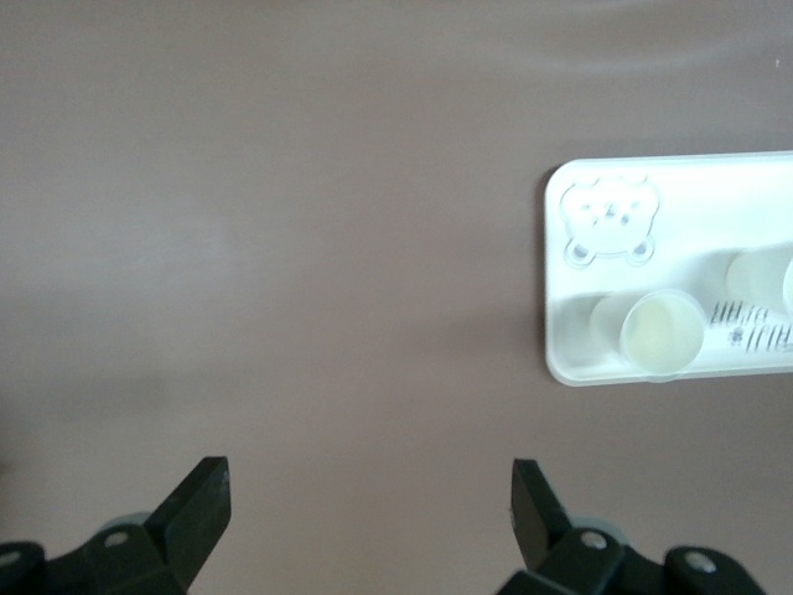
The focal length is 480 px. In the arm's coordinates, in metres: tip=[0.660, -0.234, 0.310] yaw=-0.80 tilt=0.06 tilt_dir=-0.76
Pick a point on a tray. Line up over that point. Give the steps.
Tray: at (646, 223)
Where the gripper would land: (371, 338)
Gap right in the image ≈ 0.279 m
Gap up in the image ≈ 0.108 m
Image right, in the arm's axes = (cos(yaw), sin(yaw)) = (cos(-0.80), sin(-0.80)) = (0.697, -0.717)
Image up, in the arm's axes = (-sin(yaw), cos(yaw)) = (0.717, 0.697)
Move = gap right × image right + gap up × image up = 0.279 × (0.697, -0.717) + 0.108 × (0.717, 0.697) = (0.272, -0.125) m
New position = tip + move = (0.660, -0.234) + (0.272, -0.125) = (0.932, -0.359) m
Distance to move = √(0.272² + (-0.125)²) = 0.299 m
Already lined up (within 0.02 m)? 0.299 ≥ 0.02, so no
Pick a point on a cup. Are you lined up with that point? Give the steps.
Cup: at (653, 329)
Where the gripper would land: (371, 338)
Gap right in the image ≈ 0.274 m
Gap up in the image ≈ 0.005 m
Image right, in the arm's axes = (cos(yaw), sin(yaw)) = (cos(-0.80), sin(-0.80)) = (0.697, -0.717)
Image up, in the arm's axes = (-sin(yaw), cos(yaw)) = (0.717, 0.697)
Move = gap right × image right + gap up × image up = 0.274 × (0.697, -0.717) + 0.005 × (0.717, 0.697) = (0.195, -0.193) m
New position = tip + move = (0.660, -0.234) + (0.195, -0.193) = (0.855, -0.427) m
Distance to move = √(0.195² + (-0.193)²) = 0.274 m
Lined up (within 0.02 m)? 0.274 ≥ 0.02, so no
